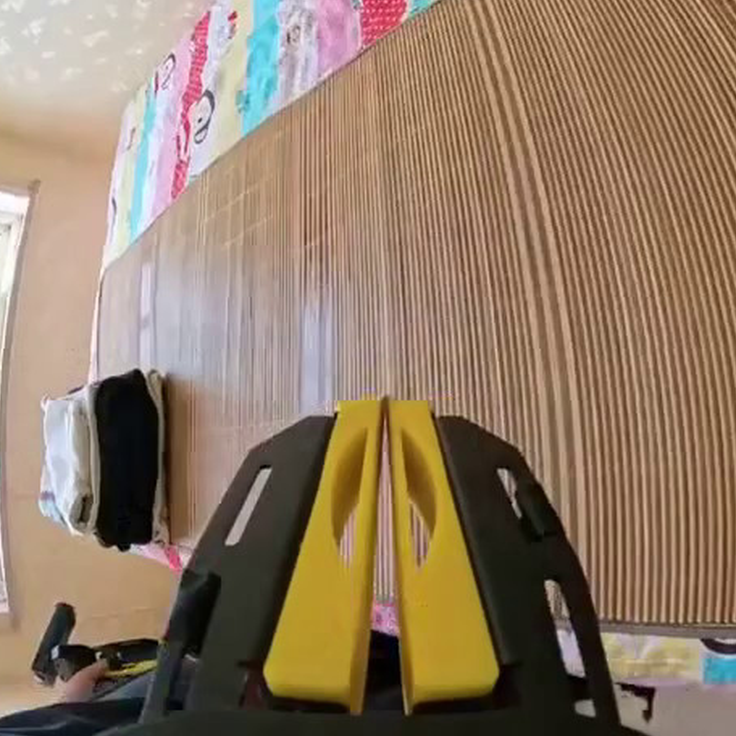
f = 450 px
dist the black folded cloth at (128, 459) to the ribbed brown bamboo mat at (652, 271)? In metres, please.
About 1.058 metres, straight-line.

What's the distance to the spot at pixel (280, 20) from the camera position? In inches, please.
The spot at pixel (280, 20) sits about 38.1 inches away.

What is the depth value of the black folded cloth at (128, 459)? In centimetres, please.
The black folded cloth at (128, 459) sits about 95.7 centimetres away.

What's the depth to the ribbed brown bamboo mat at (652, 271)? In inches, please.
That's 15.5 inches.

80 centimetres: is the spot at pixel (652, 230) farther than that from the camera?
no

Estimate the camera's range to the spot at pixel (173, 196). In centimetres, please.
Close to 118.5 centimetres.

